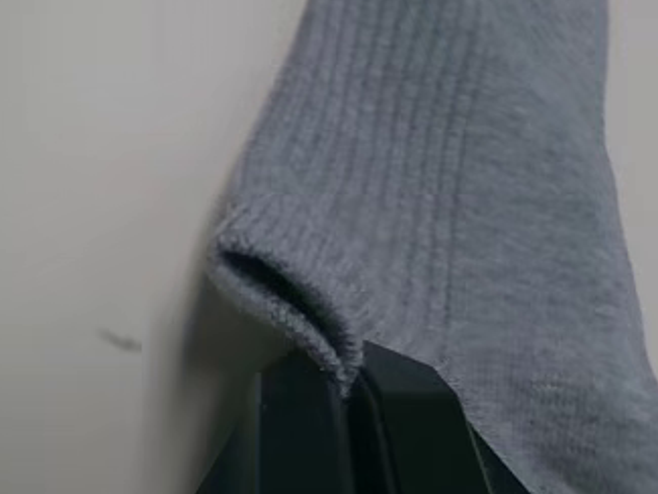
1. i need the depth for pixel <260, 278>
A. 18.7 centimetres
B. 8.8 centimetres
B
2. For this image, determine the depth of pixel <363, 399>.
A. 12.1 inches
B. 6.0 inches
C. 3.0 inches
C
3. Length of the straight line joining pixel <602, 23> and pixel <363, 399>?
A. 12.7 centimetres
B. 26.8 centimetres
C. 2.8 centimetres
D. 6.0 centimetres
A
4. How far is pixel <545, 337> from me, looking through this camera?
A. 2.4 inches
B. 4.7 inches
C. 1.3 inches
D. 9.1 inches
B
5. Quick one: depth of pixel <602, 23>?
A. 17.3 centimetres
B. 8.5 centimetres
A
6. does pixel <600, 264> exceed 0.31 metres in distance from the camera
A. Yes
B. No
B
